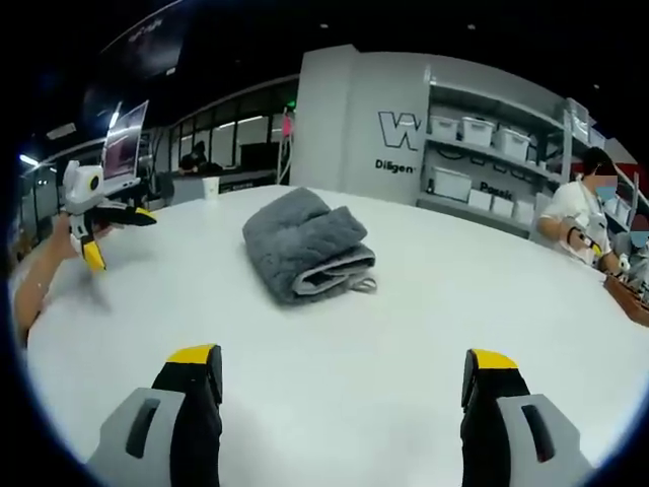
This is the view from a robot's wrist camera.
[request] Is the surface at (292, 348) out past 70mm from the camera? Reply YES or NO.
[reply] YES
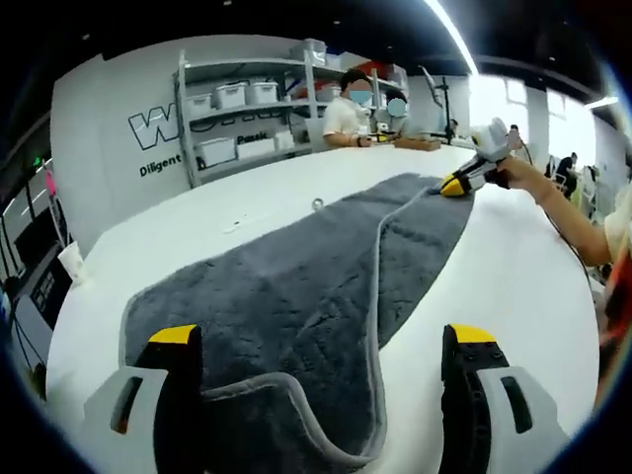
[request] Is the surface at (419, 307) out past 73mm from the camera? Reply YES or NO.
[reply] YES
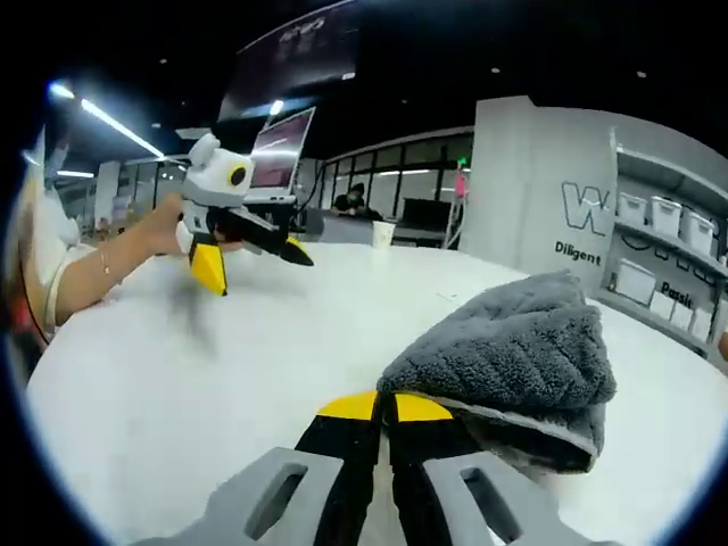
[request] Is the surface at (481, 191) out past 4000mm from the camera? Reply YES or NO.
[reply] NO
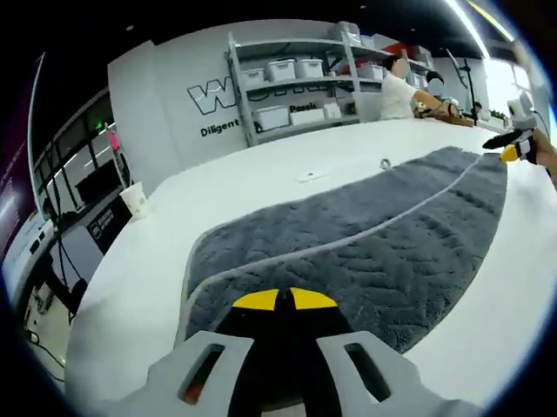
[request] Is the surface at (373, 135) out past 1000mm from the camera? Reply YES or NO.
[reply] NO
